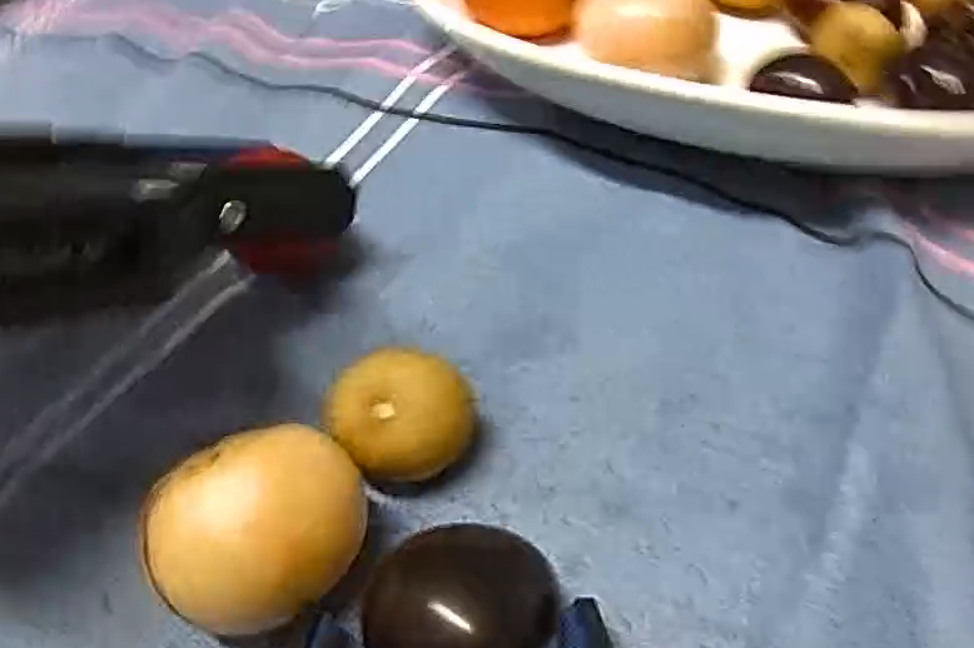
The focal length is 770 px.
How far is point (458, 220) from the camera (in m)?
0.198
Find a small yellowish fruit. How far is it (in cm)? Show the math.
Pixel: (398, 414)
Edges: (358, 359), (451, 468)
Size in the image = √((451 − 358)² + (468 − 359)²) = 143 px
Real size ≈ 2.6 cm
Distance = focal length × real size ÷ size in the image = 770 × 2.6 ÷ 143 = 14.0 cm
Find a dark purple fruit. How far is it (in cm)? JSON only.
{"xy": [460, 614], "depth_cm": 10.7}
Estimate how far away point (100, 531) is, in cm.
15.6
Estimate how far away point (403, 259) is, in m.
0.193
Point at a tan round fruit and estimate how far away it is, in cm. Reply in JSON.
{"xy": [252, 526], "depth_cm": 11.4}
